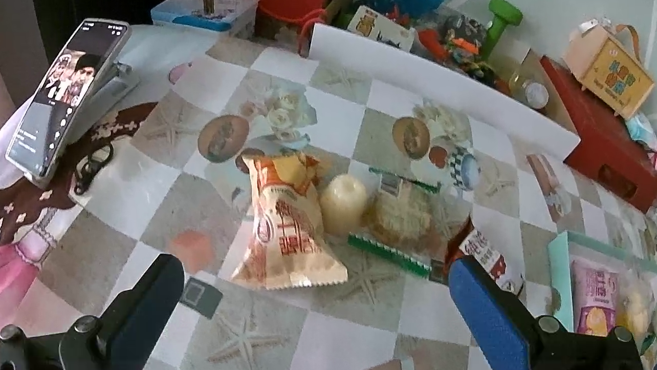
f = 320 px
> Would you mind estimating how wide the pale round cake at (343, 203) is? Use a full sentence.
The breadth of the pale round cake at (343, 203) is about 3.2 centimetres.
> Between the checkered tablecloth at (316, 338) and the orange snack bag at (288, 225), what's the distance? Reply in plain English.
Straight-line distance, the checkered tablecloth at (316, 338) to the orange snack bag at (288, 225): 7.4 centimetres.
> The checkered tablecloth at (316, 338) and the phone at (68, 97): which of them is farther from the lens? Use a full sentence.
Of the checkered tablecloth at (316, 338) and the phone at (68, 97), the camera is farther from the phone.
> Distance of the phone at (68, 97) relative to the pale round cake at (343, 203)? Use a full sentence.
The phone at (68, 97) lies at a distance from the pale round cake at (343, 203) of about 24.9 centimetres.
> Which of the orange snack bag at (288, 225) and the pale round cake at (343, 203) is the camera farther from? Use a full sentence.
Seen from the camera, of the orange snack bag at (288, 225) and the pale round cake at (343, 203) the further one is the pale round cake.
